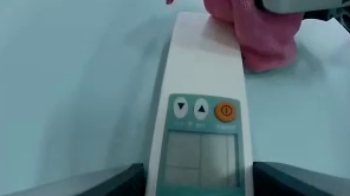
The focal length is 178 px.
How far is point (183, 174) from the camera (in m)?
0.085
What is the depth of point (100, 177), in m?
0.068
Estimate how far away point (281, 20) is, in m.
0.118
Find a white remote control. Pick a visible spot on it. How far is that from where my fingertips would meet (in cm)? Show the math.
Where the fingertips would meet: at (209, 160), depth: about 11.0 cm
White remote control: at (200, 124), depth: about 10.0 cm
Forward = object depth - fingertip depth = 10.0 - 11.0 = -1.0 cm
Right of the fingertips: about -0.6 cm
Down from the fingertips: about -2.7 cm
Total distance = sqrt(forward^2 + right^2 + down^2) = sqrt((-1.0)^2 + (-0.6)^2 + (-2.7)^2) = 2.9 cm
